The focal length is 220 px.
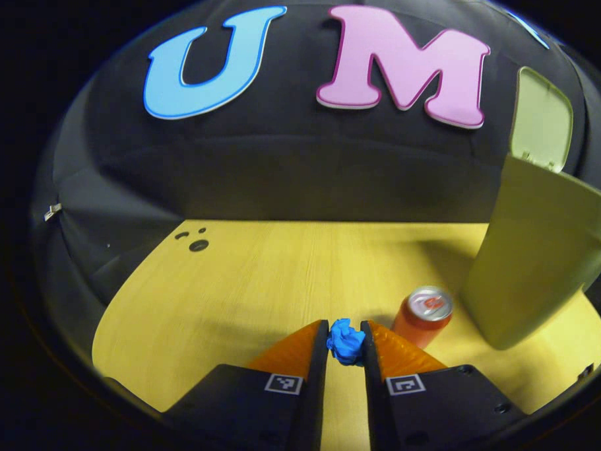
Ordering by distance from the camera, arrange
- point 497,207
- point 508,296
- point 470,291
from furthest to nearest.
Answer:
1. point 470,291
2. point 497,207
3. point 508,296

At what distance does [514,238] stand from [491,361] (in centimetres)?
22.2

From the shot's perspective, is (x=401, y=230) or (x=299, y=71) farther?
(x=401, y=230)

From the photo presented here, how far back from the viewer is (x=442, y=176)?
1.295 feet

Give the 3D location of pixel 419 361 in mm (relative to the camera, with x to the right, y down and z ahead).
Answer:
(53, 76, 70)

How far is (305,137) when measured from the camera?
1.236 feet

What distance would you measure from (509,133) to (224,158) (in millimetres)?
664

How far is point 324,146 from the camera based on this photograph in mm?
388

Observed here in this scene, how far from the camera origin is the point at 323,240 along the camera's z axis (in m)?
0.490

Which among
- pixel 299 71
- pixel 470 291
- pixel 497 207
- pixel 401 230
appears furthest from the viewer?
pixel 401 230

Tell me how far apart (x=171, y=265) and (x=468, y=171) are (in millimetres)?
742

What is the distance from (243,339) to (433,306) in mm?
267

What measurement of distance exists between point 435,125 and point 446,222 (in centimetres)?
33.0

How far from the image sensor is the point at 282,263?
0.428 meters

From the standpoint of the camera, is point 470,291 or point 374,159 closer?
point 470,291

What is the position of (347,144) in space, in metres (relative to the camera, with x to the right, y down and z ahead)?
(0.085, -0.180, 0.379)

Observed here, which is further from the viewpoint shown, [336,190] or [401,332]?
[336,190]

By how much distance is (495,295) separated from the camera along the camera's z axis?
190mm

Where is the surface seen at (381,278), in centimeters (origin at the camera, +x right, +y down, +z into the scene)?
(14.9, 11.5, 36.3)

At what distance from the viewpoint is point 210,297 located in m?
0.347

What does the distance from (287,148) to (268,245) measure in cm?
24.6

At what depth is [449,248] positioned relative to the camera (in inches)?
16.37

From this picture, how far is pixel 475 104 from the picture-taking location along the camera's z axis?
9.92 inches
